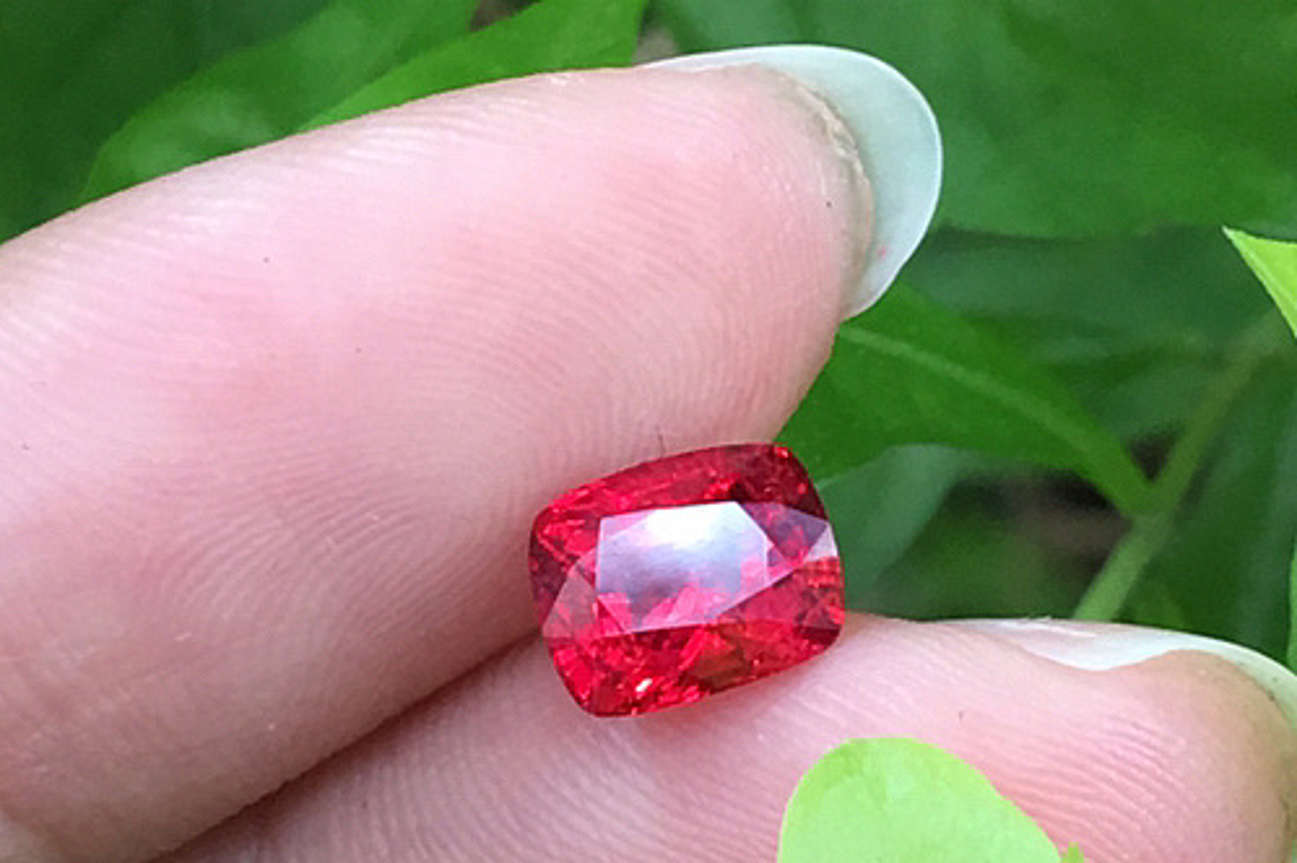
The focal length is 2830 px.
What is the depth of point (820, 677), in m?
0.088
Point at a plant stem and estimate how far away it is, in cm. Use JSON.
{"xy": [1168, 492], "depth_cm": 11.3}
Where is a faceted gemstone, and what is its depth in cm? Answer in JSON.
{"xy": [684, 578], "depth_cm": 8.2}
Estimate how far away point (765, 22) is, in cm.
9.7
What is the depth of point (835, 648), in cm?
8.8
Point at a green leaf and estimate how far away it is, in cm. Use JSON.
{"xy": [1020, 48], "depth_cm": 9.6}
